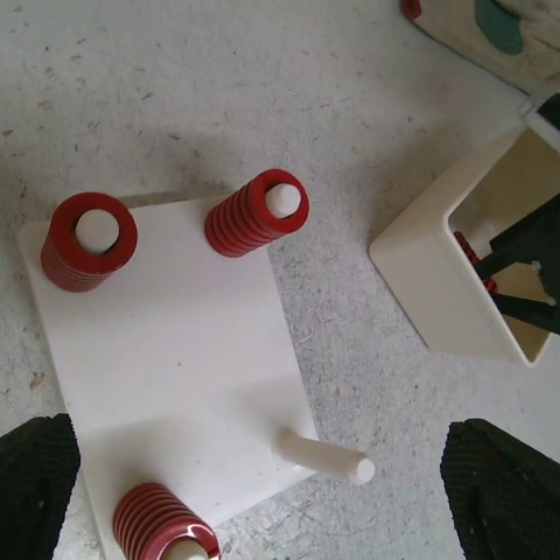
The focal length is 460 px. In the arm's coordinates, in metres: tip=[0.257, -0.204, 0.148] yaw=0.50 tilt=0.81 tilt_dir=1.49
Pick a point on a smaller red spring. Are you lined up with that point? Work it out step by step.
Smaller red spring: at (152, 519)
Going straight down, the gripper lands at: (126, 411)
Error right in the picture ~ 0.003 m
Error up in the picture ~ -0.037 m
Picture right, in the arm's axes = (cos(yaw), sin(yaw)) = (cos(0.50), sin(0.50)) = (0.878, 0.479)
Picture up, in the arm's axes = (-sin(yaw), cos(yaw)) = (-0.479, 0.878)
Move = error right * picture right + error up * picture up = 0.003 * (0.878, 0.479) + (-0.037) * (-0.479, 0.878) = (0.020, -0.031) m
Goal = tip + move = (0.257, -0.204) + (0.020, -0.031) = (0.277, -0.235) m
Distance to move = sqrt(0.020**2 + (-0.031)**2) = 0.037 m
Lined up (within 0.02 m)? 0.037 >= 0.02, so no
